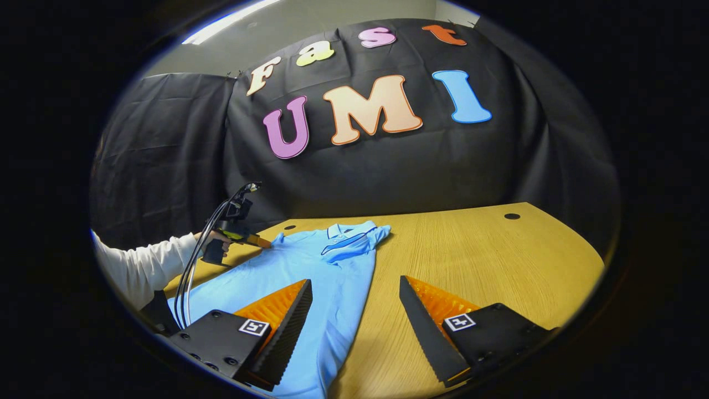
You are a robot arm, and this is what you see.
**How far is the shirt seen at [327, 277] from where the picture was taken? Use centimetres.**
30.9 centimetres.

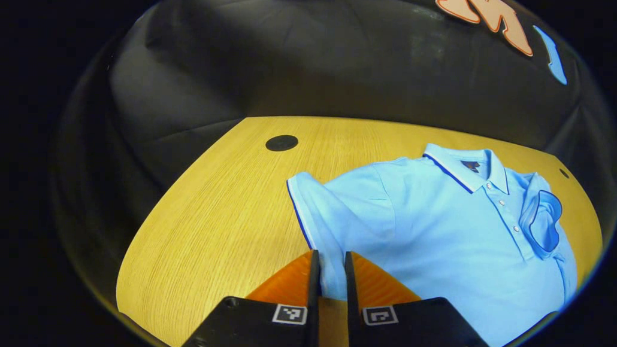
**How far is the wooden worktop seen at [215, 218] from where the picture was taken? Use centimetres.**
18.0 centimetres.

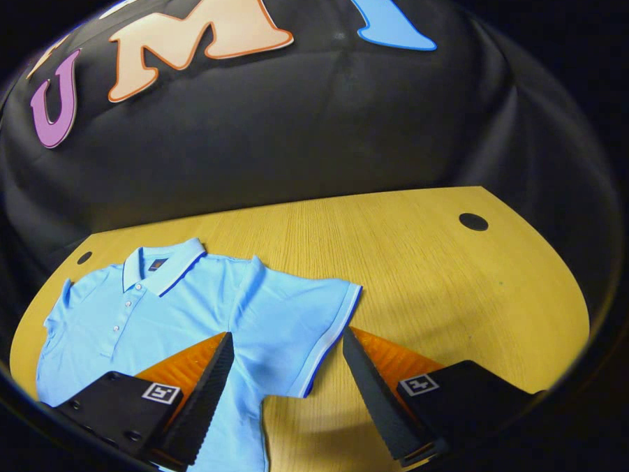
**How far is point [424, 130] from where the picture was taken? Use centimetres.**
34.7 centimetres.

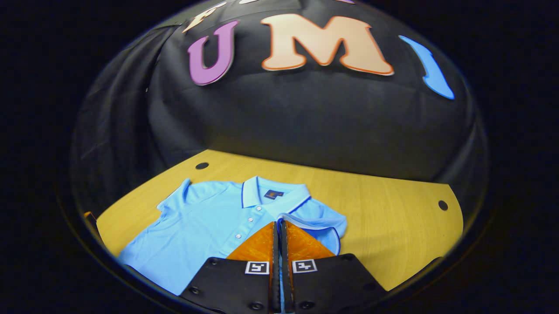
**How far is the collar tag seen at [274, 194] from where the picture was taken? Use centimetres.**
32.9 centimetres.

